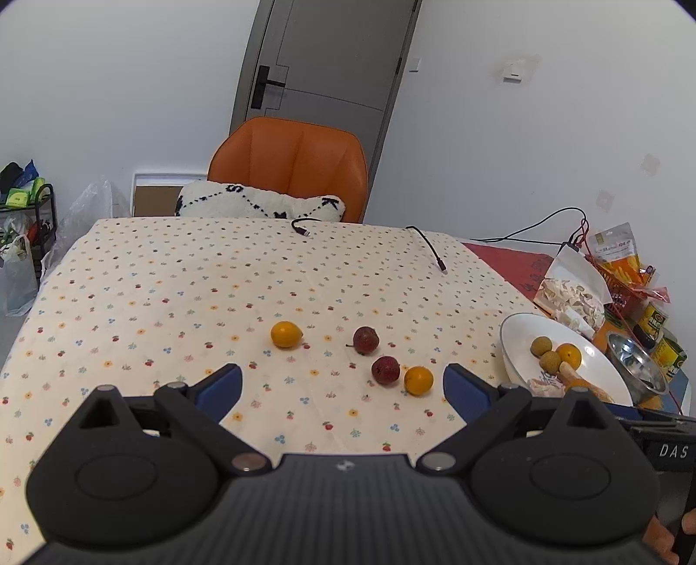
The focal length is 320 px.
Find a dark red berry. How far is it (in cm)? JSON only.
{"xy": [366, 340], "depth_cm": 29.3}
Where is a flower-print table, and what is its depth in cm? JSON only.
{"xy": [173, 282], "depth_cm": 32.2}
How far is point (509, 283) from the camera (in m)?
0.542
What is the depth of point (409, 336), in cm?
34.1
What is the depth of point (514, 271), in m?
0.626
